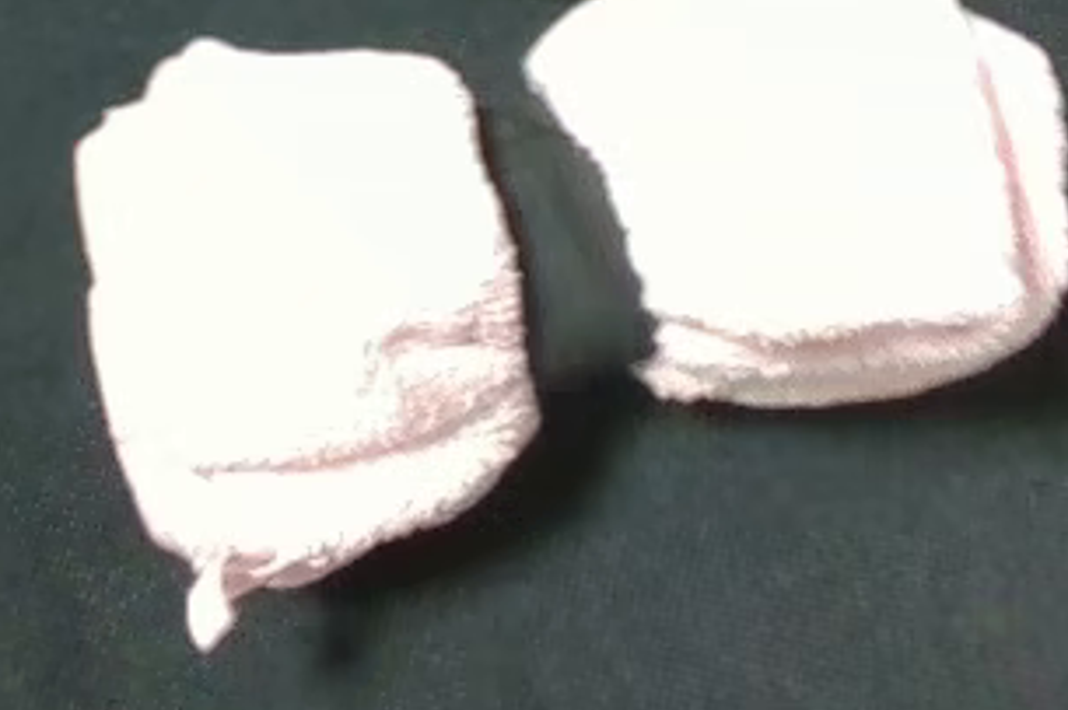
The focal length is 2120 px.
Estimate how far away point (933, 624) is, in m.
0.42
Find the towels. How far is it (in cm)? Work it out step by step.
Location: (796, 152)
Edges: (623, 238), (1055, 73)
Size in pixels = sqrt((1055 - 623)**2 + (238 - 73)**2) = 462 px
True size ~ 8.9 cm
Depth = focal length * true size / size in pixels = 2120 * 8.9 / 462 = 40.8 cm
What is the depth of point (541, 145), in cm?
39.1
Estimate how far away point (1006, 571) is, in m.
0.42
